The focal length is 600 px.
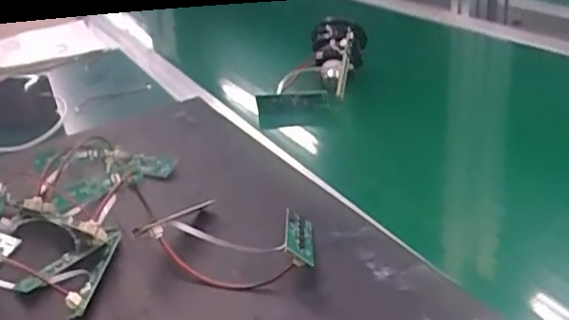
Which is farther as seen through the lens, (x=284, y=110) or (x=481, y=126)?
(x=481, y=126)

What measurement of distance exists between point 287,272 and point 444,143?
2.125 feet

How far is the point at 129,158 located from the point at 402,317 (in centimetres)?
28.6

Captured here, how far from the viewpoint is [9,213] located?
489mm

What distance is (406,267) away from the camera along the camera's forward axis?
1.299 feet

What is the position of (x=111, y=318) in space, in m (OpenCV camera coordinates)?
(-0.111, 0.101, 0.382)

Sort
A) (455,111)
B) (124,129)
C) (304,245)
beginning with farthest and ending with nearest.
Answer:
(455,111) → (124,129) → (304,245)

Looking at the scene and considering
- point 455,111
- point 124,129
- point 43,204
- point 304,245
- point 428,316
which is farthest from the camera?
point 455,111

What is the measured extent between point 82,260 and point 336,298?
0.18 meters

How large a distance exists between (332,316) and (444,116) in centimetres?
66.0

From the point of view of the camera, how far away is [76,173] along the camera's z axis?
55.3 centimetres

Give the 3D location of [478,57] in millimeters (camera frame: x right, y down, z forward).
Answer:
(305, -161, 935)

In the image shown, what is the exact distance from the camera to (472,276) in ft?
3.52

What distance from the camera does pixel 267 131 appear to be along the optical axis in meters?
0.65

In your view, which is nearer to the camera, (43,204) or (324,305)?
(324,305)

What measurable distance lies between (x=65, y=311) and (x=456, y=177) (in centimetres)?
76.2

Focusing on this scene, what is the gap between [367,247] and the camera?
41.8 cm

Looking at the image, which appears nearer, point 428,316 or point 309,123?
point 428,316

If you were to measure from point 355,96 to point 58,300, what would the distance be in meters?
0.44

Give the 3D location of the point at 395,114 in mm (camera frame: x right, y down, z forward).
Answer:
(158, -65, 847)

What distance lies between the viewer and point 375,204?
89.3cm

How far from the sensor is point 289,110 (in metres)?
0.64

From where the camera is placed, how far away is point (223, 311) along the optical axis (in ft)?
1.25
